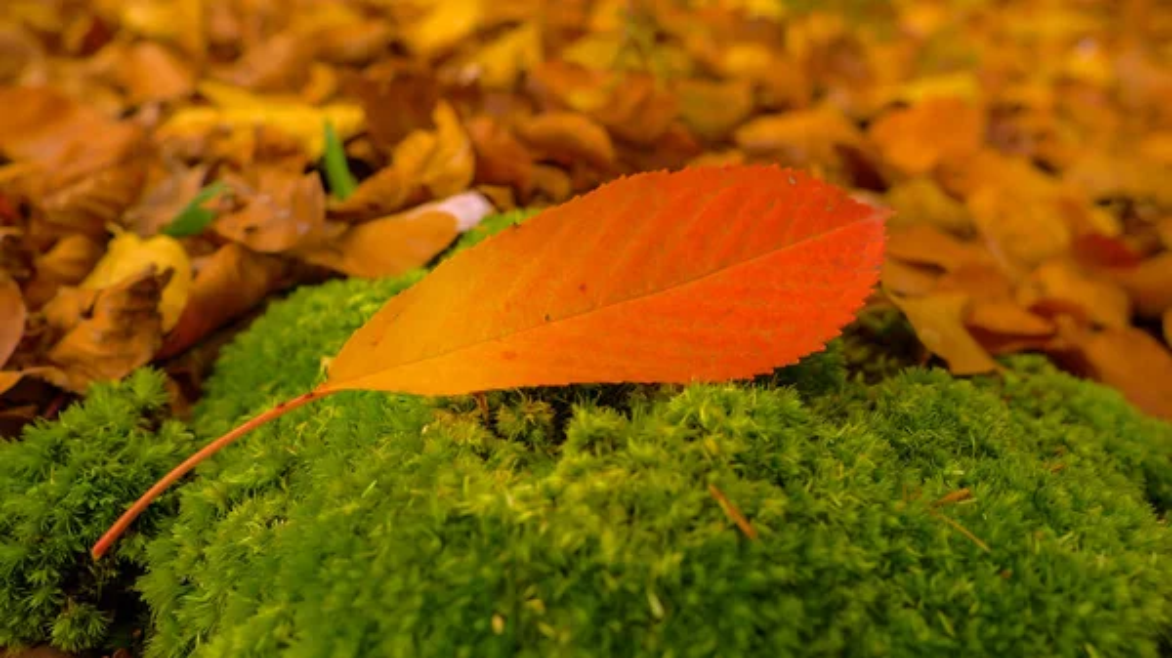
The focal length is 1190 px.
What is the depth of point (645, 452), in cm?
16.0
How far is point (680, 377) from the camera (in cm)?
16.8
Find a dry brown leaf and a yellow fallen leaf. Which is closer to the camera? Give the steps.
Dry brown leaf: pixel (385, 245), depth ≈ 24.2 cm
Yellow fallen leaf: pixel (264, 114), depth ≈ 29.7 cm
Comparison: 24.2 < 29.7
Closer to the camera: dry brown leaf
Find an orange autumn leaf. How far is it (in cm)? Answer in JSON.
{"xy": [620, 295], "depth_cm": 17.2}
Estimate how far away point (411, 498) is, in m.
0.16
